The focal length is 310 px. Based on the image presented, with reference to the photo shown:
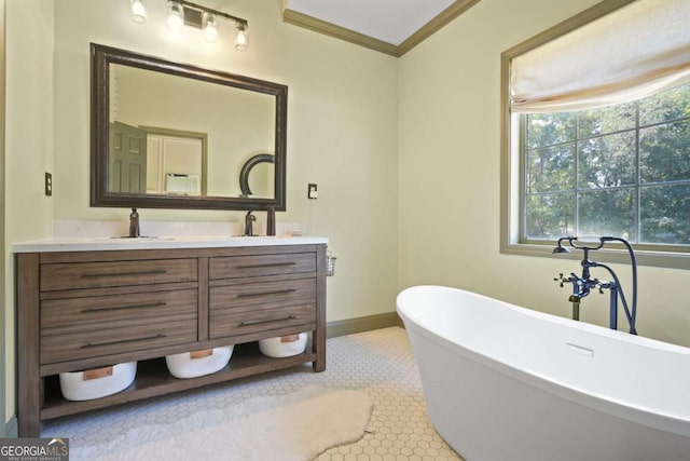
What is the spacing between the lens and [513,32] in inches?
78.1

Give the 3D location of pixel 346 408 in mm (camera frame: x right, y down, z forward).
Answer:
(8, 919, 1590)

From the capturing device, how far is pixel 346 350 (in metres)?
2.36

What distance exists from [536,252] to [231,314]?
1828 millimetres

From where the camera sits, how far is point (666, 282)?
55.0 inches

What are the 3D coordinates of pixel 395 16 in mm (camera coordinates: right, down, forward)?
(406, -1727, 2488)

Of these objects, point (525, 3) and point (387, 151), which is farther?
point (387, 151)

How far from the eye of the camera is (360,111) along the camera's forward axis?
2.76 m

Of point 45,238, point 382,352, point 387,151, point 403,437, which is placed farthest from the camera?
point 387,151

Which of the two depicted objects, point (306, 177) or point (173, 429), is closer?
point (173, 429)

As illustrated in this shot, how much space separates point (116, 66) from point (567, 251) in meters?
2.74

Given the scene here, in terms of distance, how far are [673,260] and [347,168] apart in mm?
2069

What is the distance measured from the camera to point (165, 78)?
79.3 inches

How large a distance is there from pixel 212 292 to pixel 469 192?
6.07 ft

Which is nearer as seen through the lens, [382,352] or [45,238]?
[45,238]

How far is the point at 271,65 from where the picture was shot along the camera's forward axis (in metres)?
2.38

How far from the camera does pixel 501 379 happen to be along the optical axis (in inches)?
39.8

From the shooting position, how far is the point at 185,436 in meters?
1.38

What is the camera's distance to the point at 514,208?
6.72ft

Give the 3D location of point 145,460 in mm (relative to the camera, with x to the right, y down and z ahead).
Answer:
(-804, 924, 1237)

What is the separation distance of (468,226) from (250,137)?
1745 mm

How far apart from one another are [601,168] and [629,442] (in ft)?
4.76

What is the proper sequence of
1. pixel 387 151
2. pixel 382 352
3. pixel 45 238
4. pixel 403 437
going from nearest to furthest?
pixel 403 437 < pixel 45 238 < pixel 382 352 < pixel 387 151
